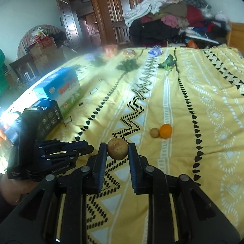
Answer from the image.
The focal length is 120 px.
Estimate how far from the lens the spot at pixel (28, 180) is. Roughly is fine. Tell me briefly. Approximately 5 inches.
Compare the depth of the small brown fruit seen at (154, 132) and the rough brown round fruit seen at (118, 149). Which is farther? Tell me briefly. The small brown fruit.
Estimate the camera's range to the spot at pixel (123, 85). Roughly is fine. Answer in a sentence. That's 19 inches.
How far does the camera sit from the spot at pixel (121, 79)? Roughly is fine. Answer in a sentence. It's 21 inches away.
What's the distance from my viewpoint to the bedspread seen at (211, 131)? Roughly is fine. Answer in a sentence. The bedspread seen at (211, 131) sits about 10 inches away.
